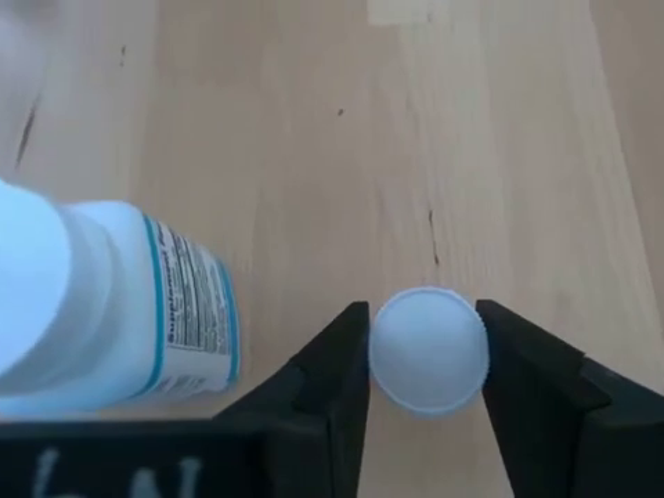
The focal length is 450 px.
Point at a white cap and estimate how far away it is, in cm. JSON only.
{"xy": [428, 350], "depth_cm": 9.3}
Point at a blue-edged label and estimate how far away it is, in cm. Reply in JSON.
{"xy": [197, 307], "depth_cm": 12.8}
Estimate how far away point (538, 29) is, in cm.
18.5
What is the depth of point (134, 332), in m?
0.098
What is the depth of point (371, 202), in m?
0.169
